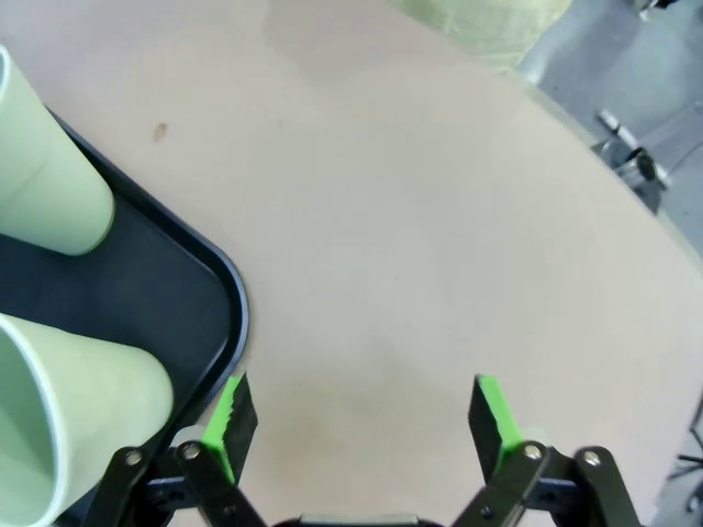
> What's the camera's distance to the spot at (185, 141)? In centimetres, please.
27.6 cm
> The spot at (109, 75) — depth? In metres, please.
0.276 m
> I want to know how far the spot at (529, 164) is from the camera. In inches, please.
12.3 in
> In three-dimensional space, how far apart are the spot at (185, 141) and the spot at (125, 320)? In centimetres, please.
14.2 cm
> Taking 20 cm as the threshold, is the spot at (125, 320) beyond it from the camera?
yes
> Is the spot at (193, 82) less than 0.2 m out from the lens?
no
